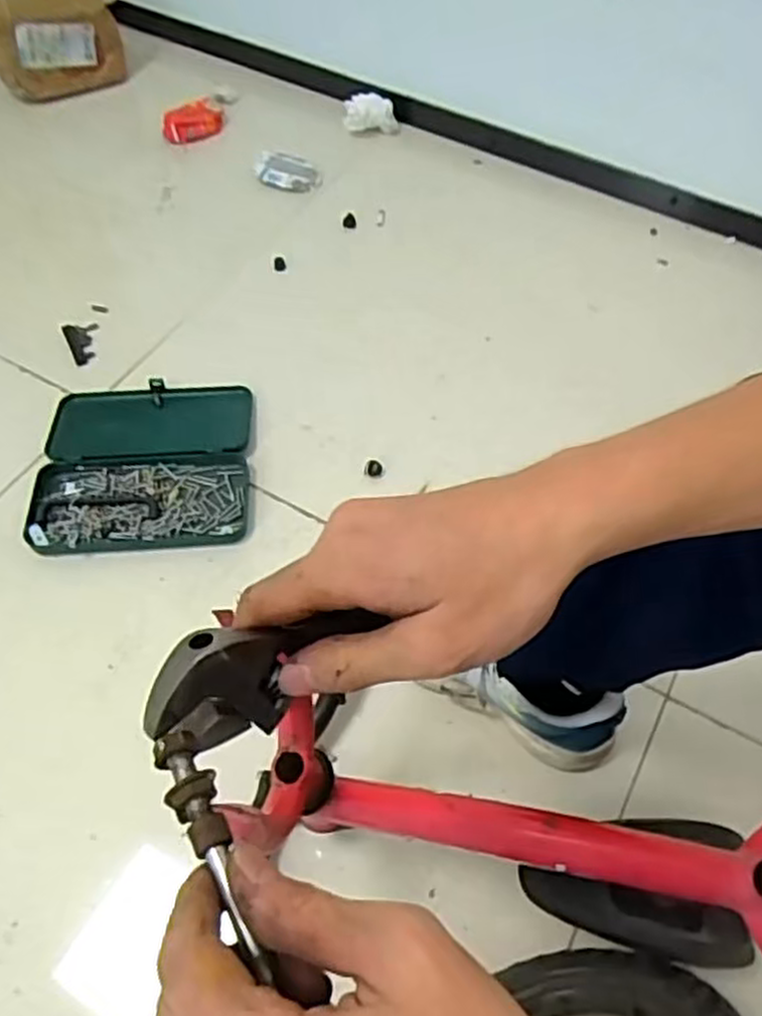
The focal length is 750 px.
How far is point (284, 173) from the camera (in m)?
1.207
